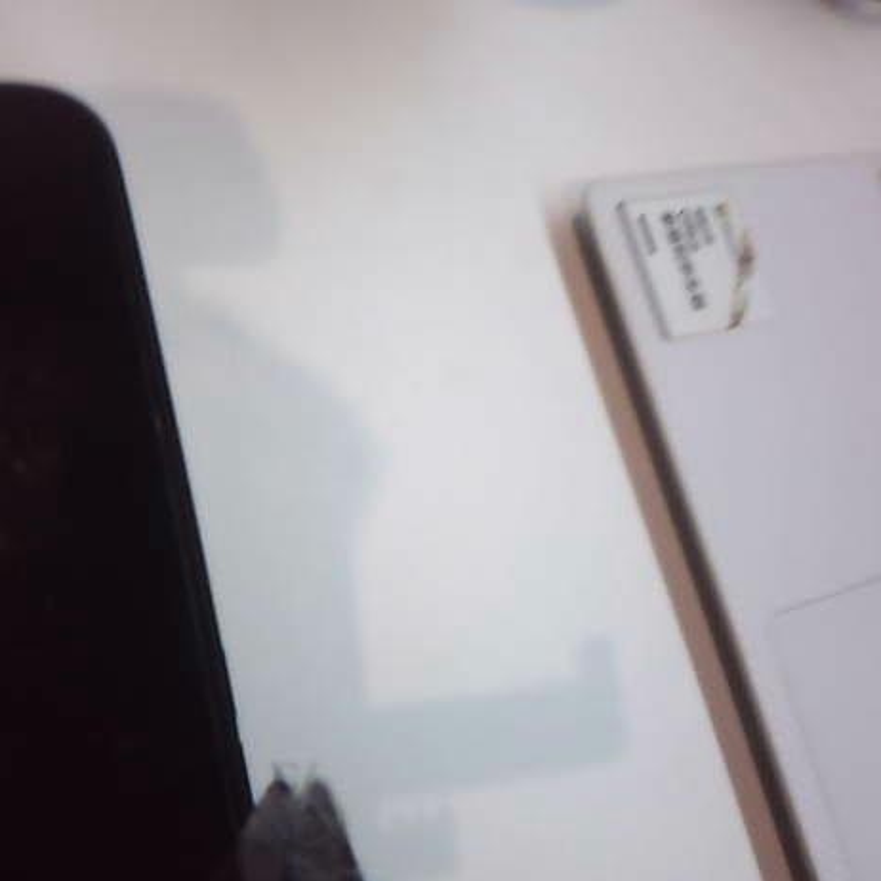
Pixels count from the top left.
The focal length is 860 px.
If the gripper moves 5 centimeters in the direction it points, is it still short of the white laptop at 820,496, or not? yes
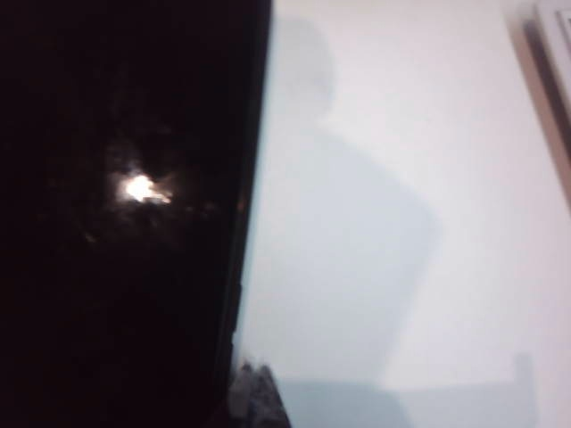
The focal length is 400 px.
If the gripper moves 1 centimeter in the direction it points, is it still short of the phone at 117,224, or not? yes
